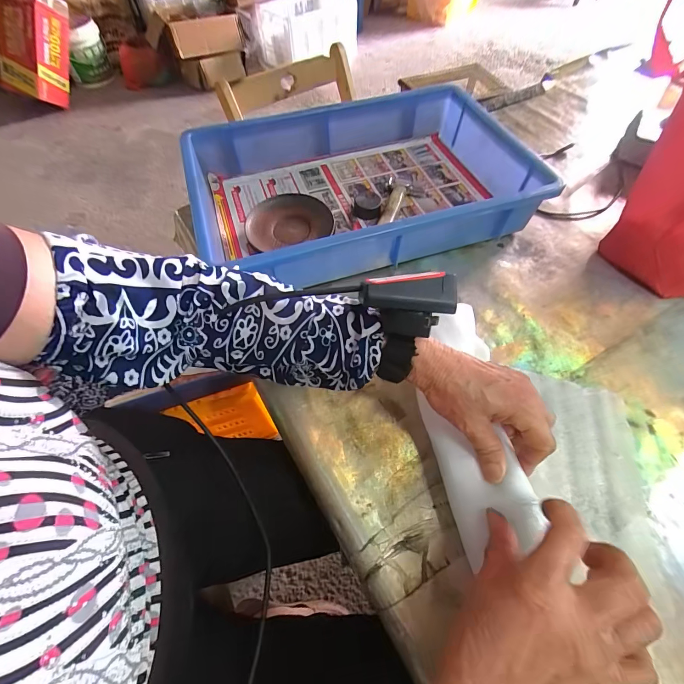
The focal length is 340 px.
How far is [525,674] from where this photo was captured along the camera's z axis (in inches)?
7.01

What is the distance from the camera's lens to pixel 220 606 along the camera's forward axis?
36.4 cm

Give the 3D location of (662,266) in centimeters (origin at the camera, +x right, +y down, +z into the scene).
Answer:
(37.2, -8.7, 39.5)

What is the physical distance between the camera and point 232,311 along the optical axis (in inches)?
9.97

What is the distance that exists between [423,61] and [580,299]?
223.0 centimetres

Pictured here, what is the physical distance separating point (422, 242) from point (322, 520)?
0.350 meters

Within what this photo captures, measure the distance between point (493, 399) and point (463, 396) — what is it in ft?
0.069

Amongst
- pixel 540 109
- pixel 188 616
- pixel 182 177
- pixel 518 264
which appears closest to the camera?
pixel 188 616

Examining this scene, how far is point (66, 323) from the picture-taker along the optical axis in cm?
19.5

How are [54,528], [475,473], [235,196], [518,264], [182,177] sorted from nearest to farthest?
1. [54,528]
2. [475,473]
3. [518,264]
4. [235,196]
5. [182,177]

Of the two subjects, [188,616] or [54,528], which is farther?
[188,616]

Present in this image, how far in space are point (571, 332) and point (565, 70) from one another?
2.275ft

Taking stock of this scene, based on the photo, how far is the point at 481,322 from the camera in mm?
395

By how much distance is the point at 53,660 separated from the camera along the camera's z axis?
156mm

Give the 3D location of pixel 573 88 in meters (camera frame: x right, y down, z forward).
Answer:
(0.471, -0.514, 0.692)

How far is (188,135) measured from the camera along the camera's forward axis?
0.471 metres

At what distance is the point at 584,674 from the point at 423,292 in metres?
0.233

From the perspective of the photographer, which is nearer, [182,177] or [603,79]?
[603,79]

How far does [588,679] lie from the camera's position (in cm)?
18.2

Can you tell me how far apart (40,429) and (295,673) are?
1.119ft

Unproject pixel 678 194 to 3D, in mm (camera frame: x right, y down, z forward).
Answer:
(367, -160, 372)

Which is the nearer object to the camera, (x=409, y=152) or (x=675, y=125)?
(x=675, y=125)

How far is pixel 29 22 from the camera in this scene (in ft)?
5.441
